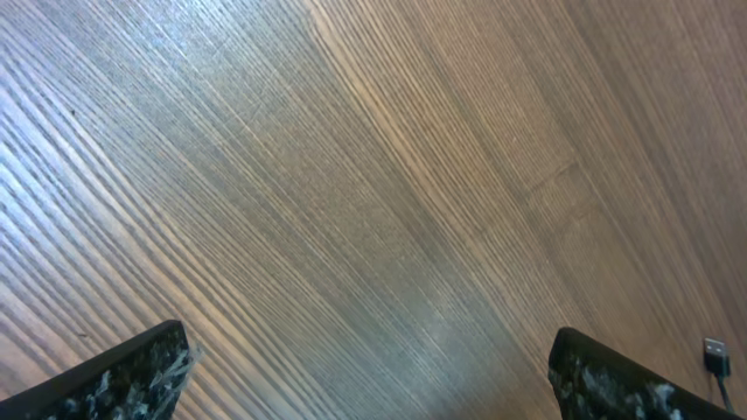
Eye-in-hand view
Q: Say the move that gets the fingers lined up with the small plug.
(A) right 0.283 m; up 0.167 m
(B) left 0.283 m; down 0.167 m
(C) right 0.283 m; down 0.167 m
(D) left 0.283 m; up 0.167 m
A: C
Q: What is the projected distance from the fingertips to the small plug along the approach direction?
(A) 0.315 m
(B) 0.160 m
A: B
